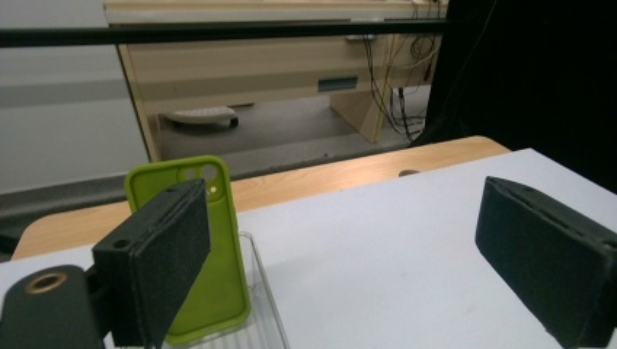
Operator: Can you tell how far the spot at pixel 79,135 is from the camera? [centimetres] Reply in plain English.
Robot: Close to 123.6 cm.
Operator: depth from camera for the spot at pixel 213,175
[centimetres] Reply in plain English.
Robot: 25.7 cm, roughly.
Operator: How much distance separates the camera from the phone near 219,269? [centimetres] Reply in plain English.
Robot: Its depth is about 27.2 cm.
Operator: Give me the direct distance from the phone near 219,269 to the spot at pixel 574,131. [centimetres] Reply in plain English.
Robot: Straight line: 138.4 cm.
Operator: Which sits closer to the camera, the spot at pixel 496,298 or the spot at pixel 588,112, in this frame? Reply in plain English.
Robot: That would be the spot at pixel 496,298.
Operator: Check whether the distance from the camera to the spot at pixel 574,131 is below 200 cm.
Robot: yes
